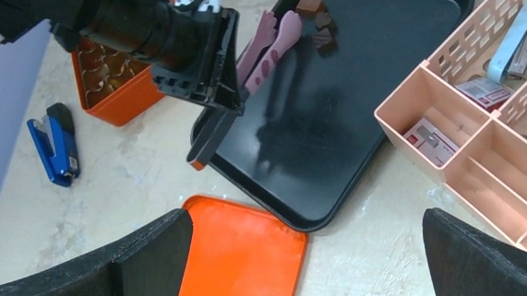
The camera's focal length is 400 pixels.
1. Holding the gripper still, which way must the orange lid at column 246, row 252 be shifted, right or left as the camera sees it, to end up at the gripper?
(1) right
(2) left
1
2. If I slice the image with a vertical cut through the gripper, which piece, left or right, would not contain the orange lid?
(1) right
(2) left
1
